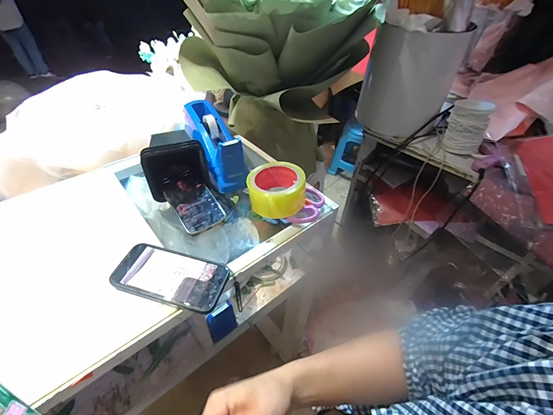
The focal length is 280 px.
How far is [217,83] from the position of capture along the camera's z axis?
0.647m

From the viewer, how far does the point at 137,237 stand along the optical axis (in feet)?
1.575

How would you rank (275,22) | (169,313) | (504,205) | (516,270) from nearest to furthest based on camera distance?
1. (169,313)
2. (275,22)
3. (504,205)
4. (516,270)

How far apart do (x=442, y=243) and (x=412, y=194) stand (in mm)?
231

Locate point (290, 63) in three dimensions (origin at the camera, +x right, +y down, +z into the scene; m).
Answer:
(0.030, -0.301, 0.580)

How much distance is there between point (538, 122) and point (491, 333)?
2.476 feet

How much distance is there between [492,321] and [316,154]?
0.769m

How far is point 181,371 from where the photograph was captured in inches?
18.53

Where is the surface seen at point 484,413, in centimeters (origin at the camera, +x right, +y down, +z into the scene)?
(13.9, 13.7, 18.5)

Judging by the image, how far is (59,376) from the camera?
320mm

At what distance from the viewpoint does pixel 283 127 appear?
30.81 inches

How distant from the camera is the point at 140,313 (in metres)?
0.390

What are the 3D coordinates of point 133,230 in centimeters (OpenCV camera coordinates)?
(-25.5, 4.0, 49.3)

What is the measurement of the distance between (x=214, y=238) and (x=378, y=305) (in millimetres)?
715

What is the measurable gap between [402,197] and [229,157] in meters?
0.580

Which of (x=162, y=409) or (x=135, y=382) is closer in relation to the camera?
(x=135, y=382)

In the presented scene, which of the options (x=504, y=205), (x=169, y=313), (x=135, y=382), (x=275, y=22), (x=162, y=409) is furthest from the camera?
(x=162, y=409)

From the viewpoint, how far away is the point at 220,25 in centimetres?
53.5

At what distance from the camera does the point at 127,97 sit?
0.881 m

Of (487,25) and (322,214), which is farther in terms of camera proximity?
(487,25)

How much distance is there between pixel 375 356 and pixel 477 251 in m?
0.545

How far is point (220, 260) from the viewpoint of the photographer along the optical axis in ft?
1.657
